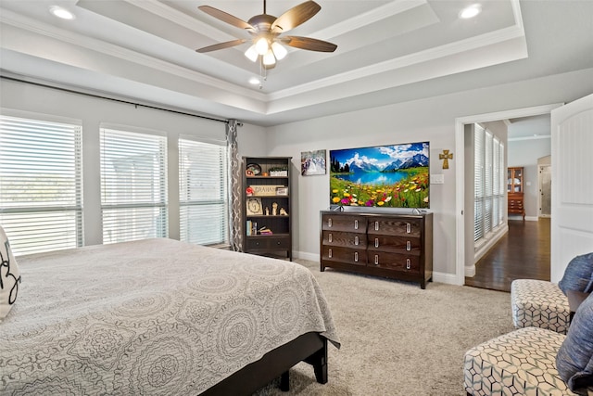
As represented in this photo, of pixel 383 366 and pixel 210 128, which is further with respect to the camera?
pixel 210 128

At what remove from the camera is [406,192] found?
426 cm

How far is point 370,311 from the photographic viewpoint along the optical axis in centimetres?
313

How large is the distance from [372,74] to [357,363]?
10.2 ft

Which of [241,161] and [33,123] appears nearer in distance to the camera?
[33,123]

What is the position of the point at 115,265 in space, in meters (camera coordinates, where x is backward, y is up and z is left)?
(-2.01, -0.44, 1.17)

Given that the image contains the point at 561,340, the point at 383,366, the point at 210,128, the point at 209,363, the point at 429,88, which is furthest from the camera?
the point at 210,128

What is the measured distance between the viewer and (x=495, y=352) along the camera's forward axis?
4.88 ft

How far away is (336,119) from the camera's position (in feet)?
16.2

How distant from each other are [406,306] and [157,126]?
3853mm

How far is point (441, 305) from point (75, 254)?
3427 millimetres

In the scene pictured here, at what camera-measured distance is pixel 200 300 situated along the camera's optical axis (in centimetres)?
141

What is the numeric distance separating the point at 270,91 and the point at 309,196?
182 centimetres

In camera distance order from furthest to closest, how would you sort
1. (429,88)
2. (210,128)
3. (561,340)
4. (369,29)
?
(210,128)
(429,88)
(369,29)
(561,340)

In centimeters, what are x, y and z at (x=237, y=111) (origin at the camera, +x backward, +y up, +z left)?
(-465, 129, 88)

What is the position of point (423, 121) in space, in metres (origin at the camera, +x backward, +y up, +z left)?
(-4.15, 1.03, -1.70)

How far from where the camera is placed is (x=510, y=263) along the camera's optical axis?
16.4 ft

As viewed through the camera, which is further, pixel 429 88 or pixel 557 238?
pixel 429 88

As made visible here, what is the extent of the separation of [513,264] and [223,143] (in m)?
5.03

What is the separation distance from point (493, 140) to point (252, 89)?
212 inches

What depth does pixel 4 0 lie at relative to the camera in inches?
92.2

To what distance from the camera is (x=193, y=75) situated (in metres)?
3.79

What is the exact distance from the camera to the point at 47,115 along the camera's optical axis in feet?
10.7
